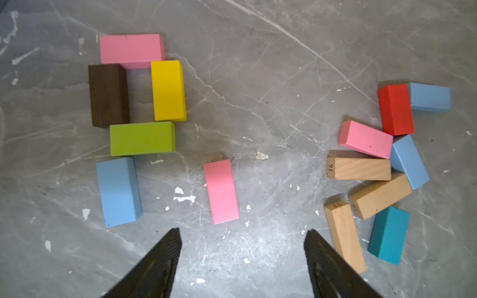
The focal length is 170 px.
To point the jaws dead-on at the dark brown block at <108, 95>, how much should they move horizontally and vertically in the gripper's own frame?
The alignment correction needed for the dark brown block at <108, 95> in the tool frame is 5.3 inches left and 2.1 inches up.
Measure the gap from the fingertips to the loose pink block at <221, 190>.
I'd put it at 3.3 inches.
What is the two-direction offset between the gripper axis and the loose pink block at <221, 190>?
The in-plane displacement from the gripper axis to the loose pink block at <221, 190> amounts to 0.7 inches left and 1.3 inches down.
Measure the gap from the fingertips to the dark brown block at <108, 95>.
I'd put it at 7.1 inches.
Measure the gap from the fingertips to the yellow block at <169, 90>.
I'd put it at 6.0 inches.
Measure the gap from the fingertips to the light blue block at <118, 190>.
I'd put it at 5.5 inches.
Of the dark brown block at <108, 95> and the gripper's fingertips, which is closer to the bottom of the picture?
The gripper's fingertips are nearer the bottom of the picture than the dark brown block at <108, 95>.
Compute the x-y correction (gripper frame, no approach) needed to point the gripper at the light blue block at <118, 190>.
Move the gripper 4.7 inches left and 1.0 inches down.
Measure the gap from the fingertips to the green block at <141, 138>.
I'd put it at 5.4 inches.
